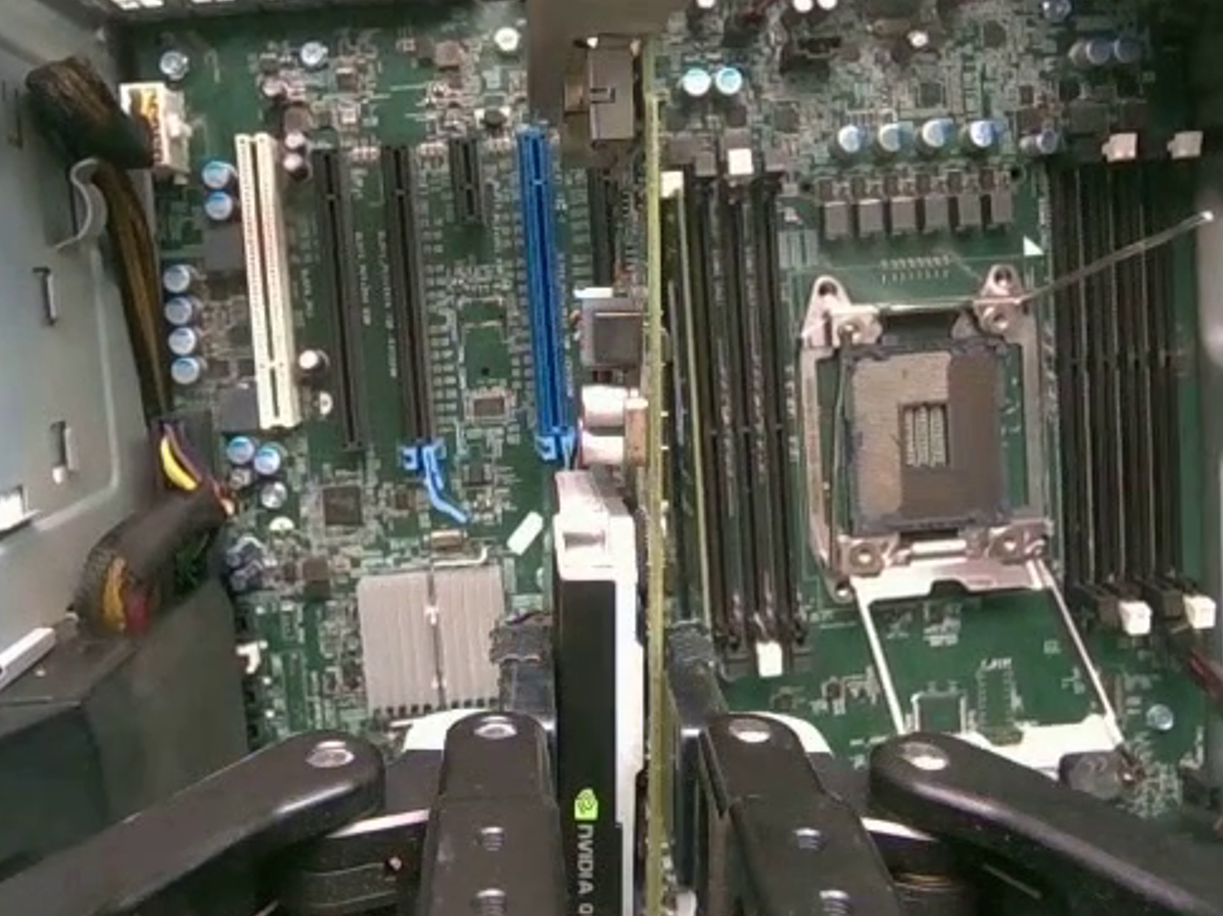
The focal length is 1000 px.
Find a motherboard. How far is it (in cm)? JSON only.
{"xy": [904, 145], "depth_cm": 30.7}
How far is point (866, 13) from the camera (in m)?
0.305
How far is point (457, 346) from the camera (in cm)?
30.6
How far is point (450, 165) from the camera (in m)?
0.299
